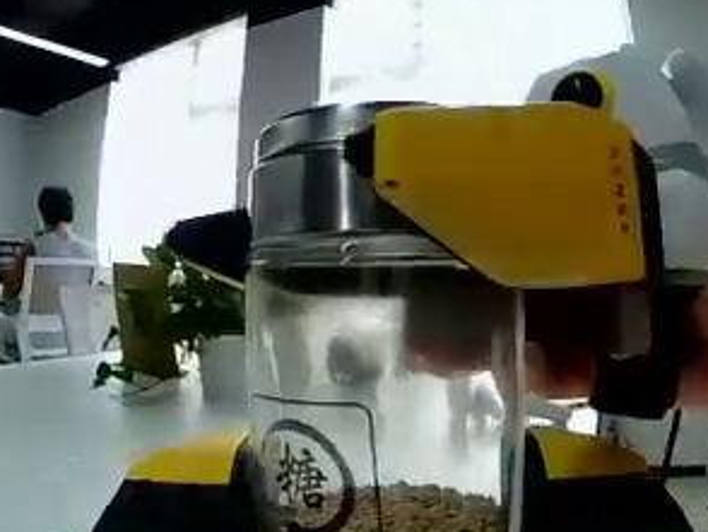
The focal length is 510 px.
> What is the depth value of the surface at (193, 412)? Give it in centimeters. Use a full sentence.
In camera coordinates, the surface at (193, 412) has a depth of 82.5 cm.
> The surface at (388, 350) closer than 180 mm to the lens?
yes
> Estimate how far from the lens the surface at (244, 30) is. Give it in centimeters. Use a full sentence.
The camera sees the surface at (244, 30) at a depth of 309.4 cm.
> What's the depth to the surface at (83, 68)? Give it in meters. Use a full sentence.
The range from the camera to the surface at (83, 68) is 4.090 m.
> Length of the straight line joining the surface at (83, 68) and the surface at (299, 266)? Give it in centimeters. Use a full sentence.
In the real scene, the surface at (83, 68) and the surface at (299, 266) are separated by 512.2 cm, point to point.
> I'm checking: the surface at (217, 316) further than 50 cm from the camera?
yes
